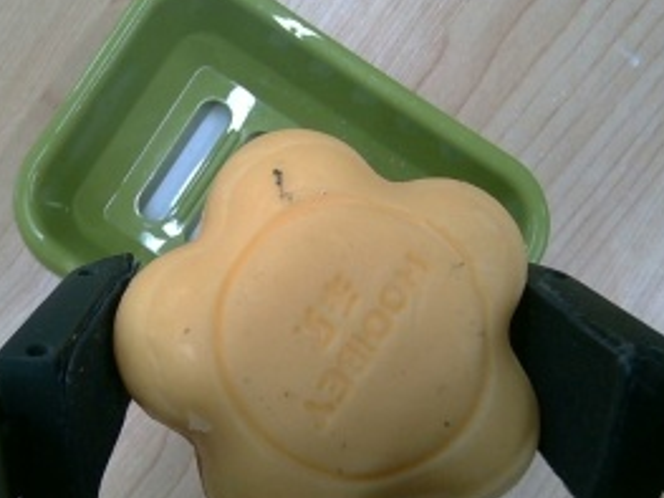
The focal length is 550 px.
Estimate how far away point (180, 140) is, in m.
0.169
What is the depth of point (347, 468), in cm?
6.9
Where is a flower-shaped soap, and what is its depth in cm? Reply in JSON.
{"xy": [314, 352], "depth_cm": 6.7}
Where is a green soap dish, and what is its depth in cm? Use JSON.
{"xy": [215, 72], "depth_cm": 16.6}
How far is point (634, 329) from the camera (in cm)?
6.7
